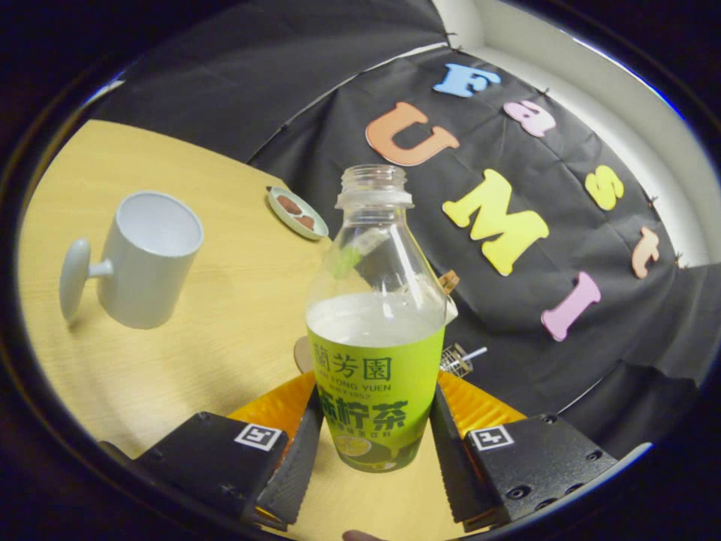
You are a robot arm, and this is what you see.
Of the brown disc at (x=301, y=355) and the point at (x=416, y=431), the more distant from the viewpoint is the brown disc at (x=301, y=355).
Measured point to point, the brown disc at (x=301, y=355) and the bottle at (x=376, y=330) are 248 mm apart.
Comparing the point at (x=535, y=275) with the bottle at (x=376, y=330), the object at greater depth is the point at (x=535, y=275).
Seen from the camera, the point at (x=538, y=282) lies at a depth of 655 mm.
